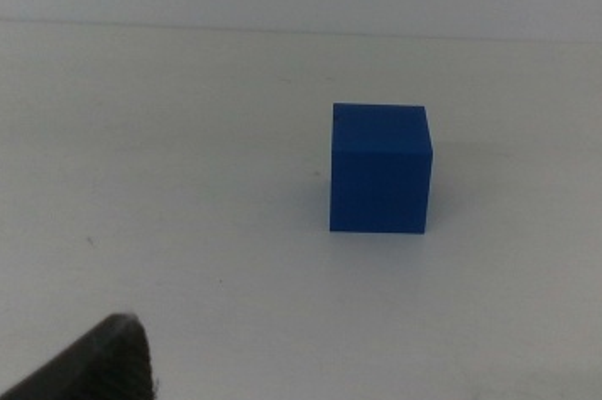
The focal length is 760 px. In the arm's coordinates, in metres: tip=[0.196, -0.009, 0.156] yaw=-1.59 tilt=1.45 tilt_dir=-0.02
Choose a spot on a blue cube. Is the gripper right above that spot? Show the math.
Blue cube: at (381, 169)
Where the gripper would land: below the image
Gap right in the image ~ 0.014 m
Gap up in the image ~ 0.246 m
Image right, in the arm's axes = (cos(yaw), sin(yaw)) = (cos(-1.59), sin(-1.59)) = (-0.019, -1.000)
Image up, in the arm's axes = (-sin(yaw), cos(yaw)) = (1.000, -0.019)
Move = gap right * image right + gap up * image up = 0.014 * (-0.019, -1.000) + 0.246 * (1.000, -0.019) = (0.246, -0.019) m
Goal = tip + move = (0.196, -0.009) + (0.246, -0.019) = (0.442, -0.028) m
Length of the move = sqrt(0.246**2 + (-0.019)**2) = 0.247 m
Lined up (within 0.02 m)? 0.247 >= 0.02, so no
